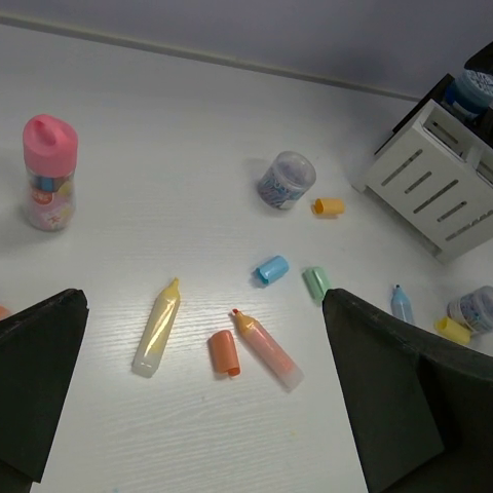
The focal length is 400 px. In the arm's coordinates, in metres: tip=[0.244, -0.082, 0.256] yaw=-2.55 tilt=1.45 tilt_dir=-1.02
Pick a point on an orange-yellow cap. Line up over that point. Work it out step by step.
Orange-yellow cap: pixel (222, 344)
Going straight down, the gripper lands at: (115, 412)
Offset right in the image ≈ 0.095 m
Offset up in the image ≈ 0.068 m
Image right, in the arm's axes = (cos(yaw), sin(yaw)) = (cos(-2.55), sin(-2.55)) = (-0.830, -0.558)
Image up, in the arm's axes = (-sin(yaw), cos(yaw)) = (0.558, -0.830)
Move = offset right × image right + offset up × image up = 0.095 × (-0.830, -0.558) + 0.068 × (0.558, -0.830) = (-0.041, -0.109) m
Goal = tip + move = (0.244, -0.082) + (-0.041, -0.109) = (0.203, -0.191) m
Length of the move = √((-0.041)² + (-0.109)²) = 0.116 m
Lined up already (within 0.02 m)? 0.116 ≥ 0.02, so no
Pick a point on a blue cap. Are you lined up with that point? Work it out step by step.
Blue cap: pixel (274, 267)
Going straight down, the gripper lands at: (115, 412)
Offset right in the image ≈ 0.160 m
Offset up in the image ≈ 0.168 m
Image right, in the arm's axes = (cos(yaw), sin(yaw)) = (cos(-2.55), sin(-2.55)) = (-0.830, -0.558)
Image up, in the arm's axes = (-sin(yaw), cos(yaw)) = (0.558, -0.830)
Move = offset right × image right + offset up × image up = 0.160 × (-0.830, -0.558) + 0.168 × (0.558, -0.830) = (-0.039, -0.229) m
Goal = tip + move = (0.244, -0.082) + (-0.039, -0.229) = (0.205, -0.311) m
Length of the move = √((-0.039)² + (-0.229)²) = 0.232 m
Lined up (within 0.02 m)? 0.232 ≥ 0.02, so no
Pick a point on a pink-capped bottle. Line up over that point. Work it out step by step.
Pink-capped bottle: pixel (48, 138)
Going straight down, the gripper lands at: (115, 412)
Offset right in the image ≈ -0.090 m
Offset up in the image ≈ 0.170 m
Image right, in the arm's axes = (cos(yaw), sin(yaw)) = (cos(-2.55), sin(-2.55)) = (-0.830, -0.558)
Image up, in the arm's axes = (-sin(yaw), cos(yaw)) = (0.558, -0.830)
Move = offset right × image right + offset up × image up = -0.090 × (-0.830, -0.558) + 0.170 × (0.558, -0.830) = (0.170, -0.091) m
Goal = tip + move = (0.244, -0.082) + (0.170, -0.091) = (0.414, -0.173) m
Length of the move = √(0.170² + (-0.091)²) = 0.193 m
Lined up already (within 0.02 m)? 0.193 ≥ 0.02, so no
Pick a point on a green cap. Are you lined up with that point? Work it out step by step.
Green cap: pixel (315, 277)
Going straight down, the gripper lands at: (115, 412)
Offset right in the image ≈ 0.216 m
Offset up in the image ≈ 0.166 m
Image right, in the arm's axes = (cos(yaw), sin(yaw)) = (cos(-2.55), sin(-2.55)) = (-0.830, -0.558)
Image up, in the arm's axes = (-sin(yaw), cos(yaw)) = (0.558, -0.830)
Move = offset right × image right + offset up × image up = 0.216 × (-0.830, -0.558) + 0.166 × (0.558, -0.830) = (-0.087, -0.258) m
Goal = tip + move = (0.244, -0.082) + (-0.087, -0.258) = (0.157, -0.340) m
Length of the move = √((-0.087)² + (-0.258)²) = 0.272 m
Lined up (within 0.02 m)? 0.272 ≥ 0.02, so no
